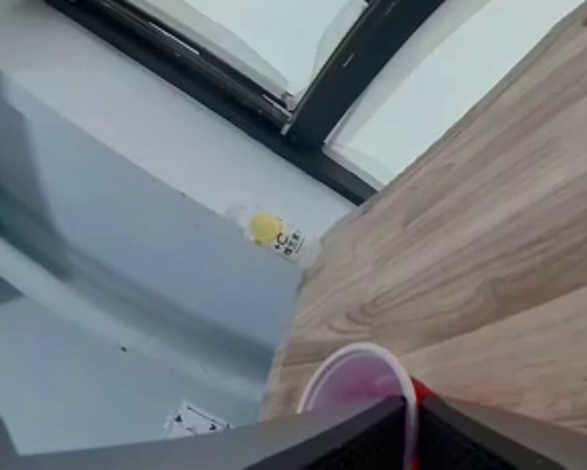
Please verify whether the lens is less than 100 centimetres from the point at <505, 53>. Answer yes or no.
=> yes
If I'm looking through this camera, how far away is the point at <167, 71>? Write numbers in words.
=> seventy-six centimetres
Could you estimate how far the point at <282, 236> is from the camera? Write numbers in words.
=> sixty-one centimetres
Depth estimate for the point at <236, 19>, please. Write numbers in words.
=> seventy centimetres
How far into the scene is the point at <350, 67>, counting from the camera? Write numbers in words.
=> sixty-two centimetres
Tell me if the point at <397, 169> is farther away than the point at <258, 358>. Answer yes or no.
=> no
